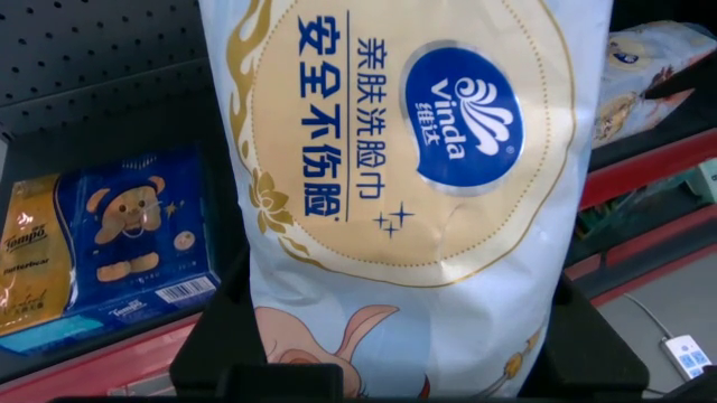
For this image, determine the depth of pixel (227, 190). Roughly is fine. 39 centimeters
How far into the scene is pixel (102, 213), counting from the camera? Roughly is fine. 32 centimeters
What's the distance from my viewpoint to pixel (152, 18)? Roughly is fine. 42 centimeters
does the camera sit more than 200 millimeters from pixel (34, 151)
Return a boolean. True
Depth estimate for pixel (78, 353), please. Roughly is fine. 31 centimeters
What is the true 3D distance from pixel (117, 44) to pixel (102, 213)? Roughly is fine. 22 centimeters
